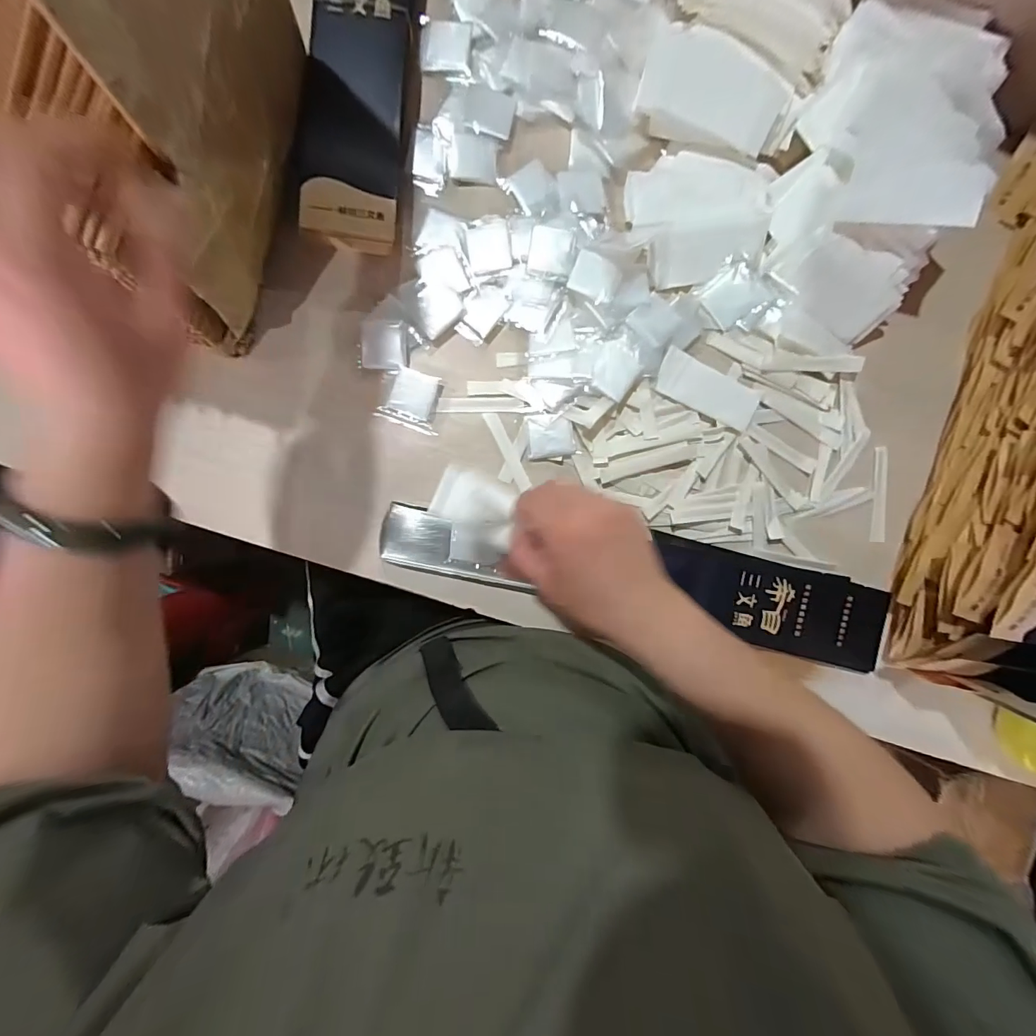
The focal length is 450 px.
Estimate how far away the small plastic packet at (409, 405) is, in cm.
39.9
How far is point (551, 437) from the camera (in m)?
0.41
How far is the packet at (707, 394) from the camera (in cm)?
41.1
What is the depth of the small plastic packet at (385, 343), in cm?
38.9
